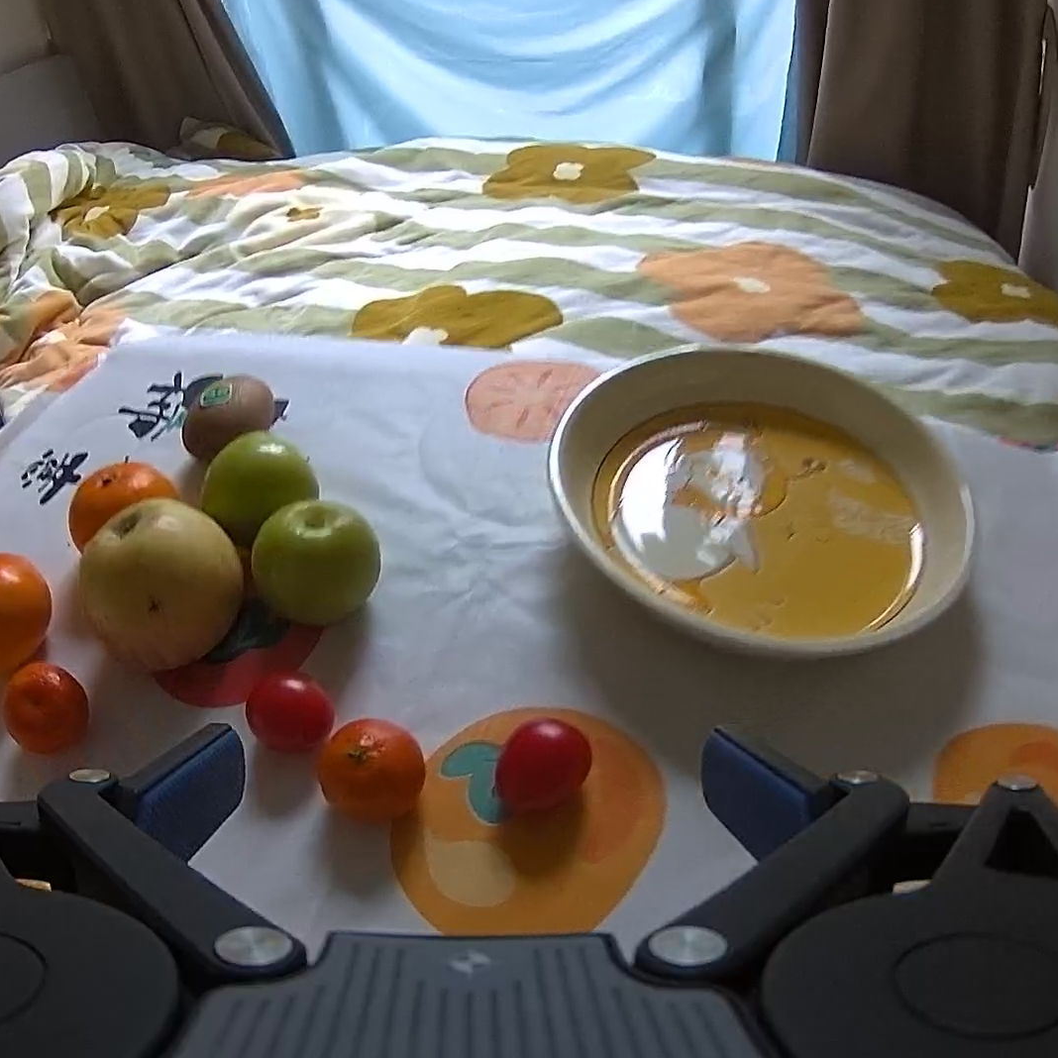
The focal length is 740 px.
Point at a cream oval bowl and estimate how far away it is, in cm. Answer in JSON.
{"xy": [636, 393], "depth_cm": 36.4}
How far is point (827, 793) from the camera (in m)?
0.090
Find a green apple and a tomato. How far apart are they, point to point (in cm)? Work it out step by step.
Green apple: pixel (317, 554), depth ≈ 28.5 cm
Tomato: pixel (543, 764), depth ≈ 23.7 cm
Gap in the image plane ≈ 10.9 cm
Depth gap = 28.5 - 23.7 = 4.8 cm
Distance = √(gap in the image plane² + depth gap²) = √(10.9² + 4.8²) = 11.9 cm
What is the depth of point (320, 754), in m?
0.245
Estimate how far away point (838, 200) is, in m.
0.980
